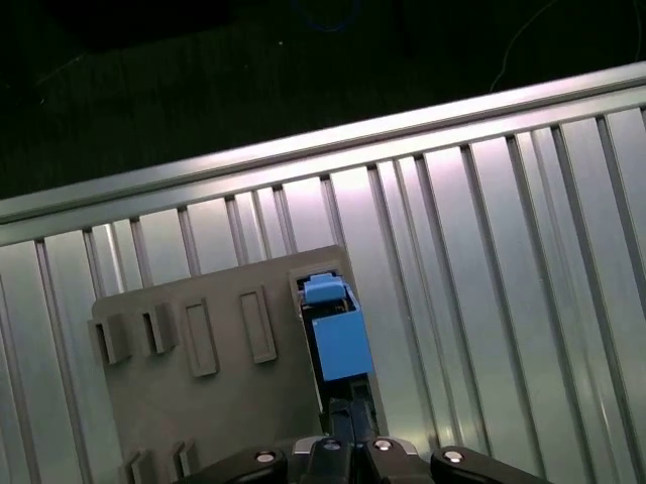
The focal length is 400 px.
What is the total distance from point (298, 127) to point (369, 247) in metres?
0.865

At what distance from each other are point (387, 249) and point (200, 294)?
15.4 cm

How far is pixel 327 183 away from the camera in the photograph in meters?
0.332

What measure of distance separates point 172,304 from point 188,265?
0.033 m

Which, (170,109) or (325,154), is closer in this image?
(325,154)

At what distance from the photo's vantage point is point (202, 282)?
1.032 ft

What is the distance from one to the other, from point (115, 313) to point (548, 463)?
36.9 centimetres

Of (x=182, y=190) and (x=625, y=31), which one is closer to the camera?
(x=182, y=190)

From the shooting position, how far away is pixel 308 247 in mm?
324

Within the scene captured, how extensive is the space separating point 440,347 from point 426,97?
0.969 metres

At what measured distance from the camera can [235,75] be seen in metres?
1.127

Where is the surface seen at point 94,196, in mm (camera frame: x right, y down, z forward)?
(-185, -41, 320)

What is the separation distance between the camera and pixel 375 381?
321 millimetres

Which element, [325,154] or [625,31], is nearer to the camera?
[325,154]

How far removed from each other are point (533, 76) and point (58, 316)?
50.58 inches

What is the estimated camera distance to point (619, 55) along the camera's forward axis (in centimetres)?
115.8

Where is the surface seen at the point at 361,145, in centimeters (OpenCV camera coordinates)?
(3.2, -8.4, 33.2)

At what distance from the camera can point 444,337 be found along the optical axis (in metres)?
0.325

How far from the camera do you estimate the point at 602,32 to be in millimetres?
1159

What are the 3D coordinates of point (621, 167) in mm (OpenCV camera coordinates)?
(251, -67, 332)

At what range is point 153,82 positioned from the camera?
1123 millimetres
